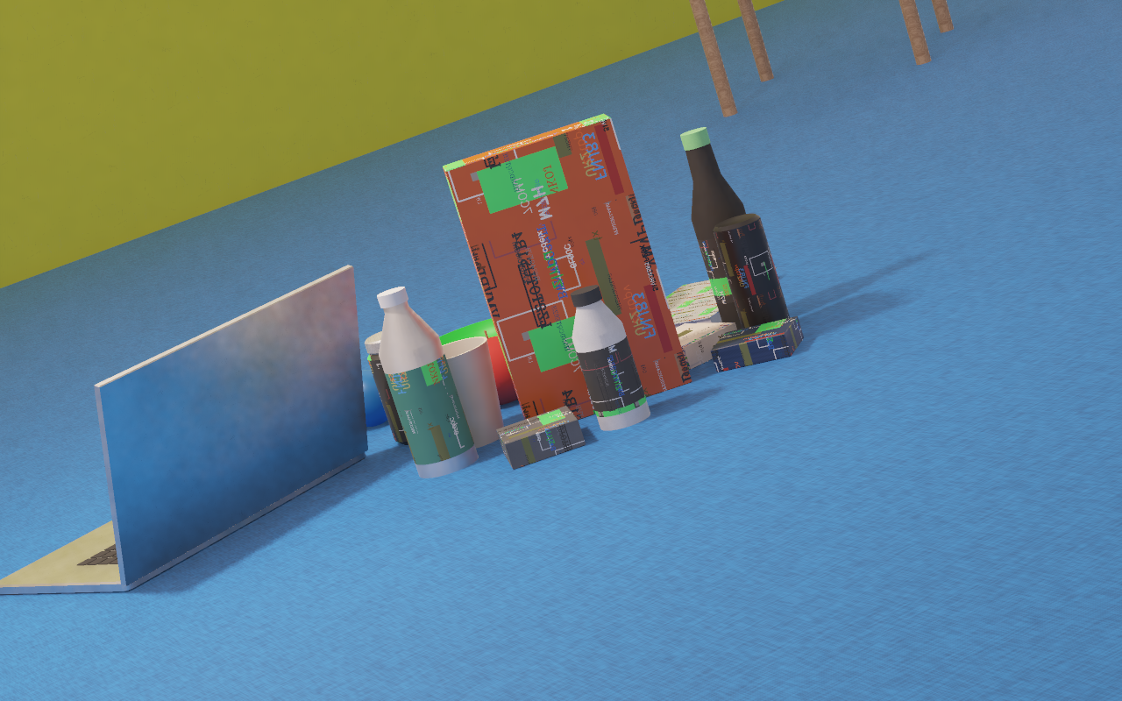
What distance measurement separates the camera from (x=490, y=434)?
240.8cm

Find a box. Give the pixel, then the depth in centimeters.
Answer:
[541, 437], 227.1 centimeters

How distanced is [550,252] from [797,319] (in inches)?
10.99

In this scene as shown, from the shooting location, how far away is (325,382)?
7.998 ft

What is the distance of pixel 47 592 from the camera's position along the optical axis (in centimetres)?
236.4

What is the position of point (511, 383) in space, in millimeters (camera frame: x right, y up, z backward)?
(-55, -36, -2531)

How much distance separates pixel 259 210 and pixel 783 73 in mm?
1298

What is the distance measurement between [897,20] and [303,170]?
1.562m

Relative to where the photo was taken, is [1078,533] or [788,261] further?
[788,261]

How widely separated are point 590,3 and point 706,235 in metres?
3.612

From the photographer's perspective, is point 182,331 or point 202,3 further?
point 202,3

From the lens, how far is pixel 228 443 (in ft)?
7.674

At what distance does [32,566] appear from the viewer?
8.058 feet

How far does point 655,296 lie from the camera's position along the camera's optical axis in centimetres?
237.5

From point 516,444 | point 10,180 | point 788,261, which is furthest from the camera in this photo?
point 10,180

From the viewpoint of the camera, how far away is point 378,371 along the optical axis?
249.8 cm

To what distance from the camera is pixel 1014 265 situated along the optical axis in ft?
8.070

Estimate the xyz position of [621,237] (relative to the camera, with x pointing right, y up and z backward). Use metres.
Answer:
(0.063, 0.117, -2.360)
